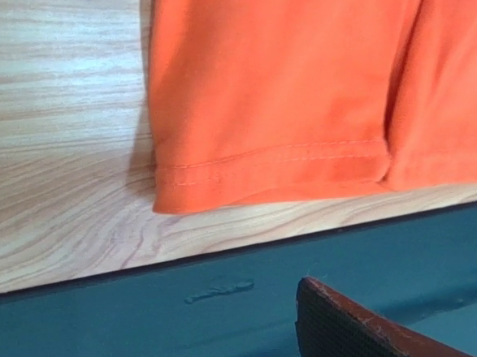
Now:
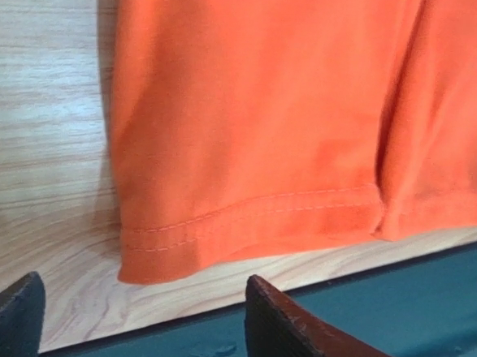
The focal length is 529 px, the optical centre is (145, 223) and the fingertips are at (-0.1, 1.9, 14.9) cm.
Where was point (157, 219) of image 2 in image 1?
[187, 157]
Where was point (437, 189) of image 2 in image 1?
[442, 146]
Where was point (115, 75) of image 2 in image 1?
[154, 34]
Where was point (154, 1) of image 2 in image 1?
out of view
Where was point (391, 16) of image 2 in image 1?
out of view
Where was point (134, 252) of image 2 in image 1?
[167, 186]
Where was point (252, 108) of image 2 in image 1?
[272, 64]
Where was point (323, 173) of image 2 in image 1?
[335, 126]
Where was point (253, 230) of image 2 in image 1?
[272, 175]
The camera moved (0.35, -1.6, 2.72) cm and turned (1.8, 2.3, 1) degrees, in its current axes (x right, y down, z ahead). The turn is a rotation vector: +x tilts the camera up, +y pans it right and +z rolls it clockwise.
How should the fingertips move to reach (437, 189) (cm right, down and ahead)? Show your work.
In image 1: (442, 146)
Lens distortion: small
Without the rotation = (442, 146) rotated by (-1.8, -2.3, -1) degrees = (412, 159)
Disparity in y = 159 - 189 = -30 px
Pixels from centre = 159 - 223 = -64 px
Depth = (focal length × move down - pixels from centre × move ahead) / disparity = (529 × (-1.6) - (-64) × 2.72) / (-30) = (-846.4 - (-174.08)) / (-30) = -672.32 / (-30) = 22.4 cm
Right of the camera = (x - centre x) × depth / focal length = (437 - 145) × 22.4 / 529 = 12.4 cm
Down from the camera = (y - centre y) × depth / focal length = (189 - 223) × 22.4 / 529 = -1.4 cm
From the fingertips = (right, down, depth) - fingertips = (12.4, -1.4, 22.4) - (-0.1, 1.9, 14.9) = (12.5, -3.3, 7.5) cm
Is that point where the fingertips would close? no
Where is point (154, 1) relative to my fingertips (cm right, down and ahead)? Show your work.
In image 1: out of view, so can't triangulate
Estimated depth ≈ 15.0 cm
Right of the camera = (x - centre x) × depth / focal length = (154 - 145) × 15.0 / 529 = 0.3 cm
Down from the camera = (y - centre y) × depth / focal length = (1 - 223) × 15.0 / 529 = -6.3 cm
From the fingertips = (right, down, depth) - fingertips = (0.3, -6.3, 15.0) - (-0.1, 1.9, 14.9) = (0.4, -8.2, 0.1) cm
Is that point where the fingertips would close? no
